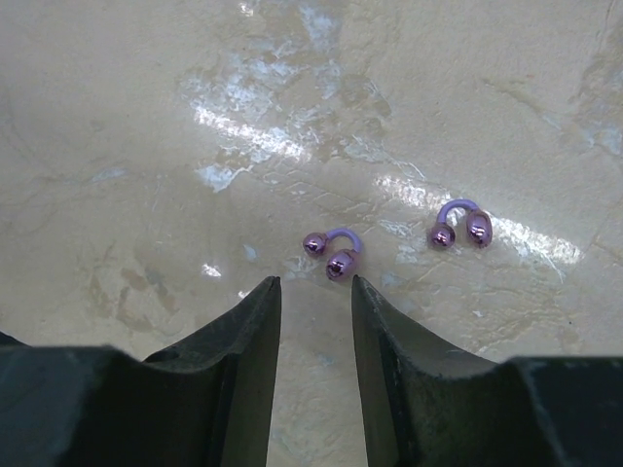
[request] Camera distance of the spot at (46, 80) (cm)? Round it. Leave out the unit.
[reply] 24
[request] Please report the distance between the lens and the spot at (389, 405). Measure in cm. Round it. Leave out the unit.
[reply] 7
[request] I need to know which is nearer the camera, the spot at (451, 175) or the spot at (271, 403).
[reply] spot at (271, 403)
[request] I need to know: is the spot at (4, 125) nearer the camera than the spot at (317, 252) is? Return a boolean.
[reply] False
